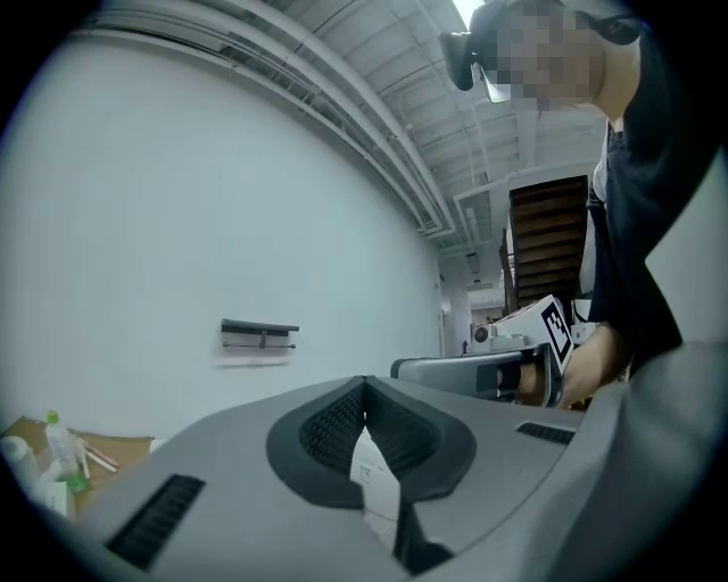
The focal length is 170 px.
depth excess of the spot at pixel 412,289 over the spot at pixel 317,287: 989 mm
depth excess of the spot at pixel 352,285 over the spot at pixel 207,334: 634 mm
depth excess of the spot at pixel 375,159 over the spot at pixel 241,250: 775 mm
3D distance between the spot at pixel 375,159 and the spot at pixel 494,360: 1822 mm
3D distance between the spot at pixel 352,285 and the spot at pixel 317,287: 272 mm
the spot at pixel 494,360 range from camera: 104 mm
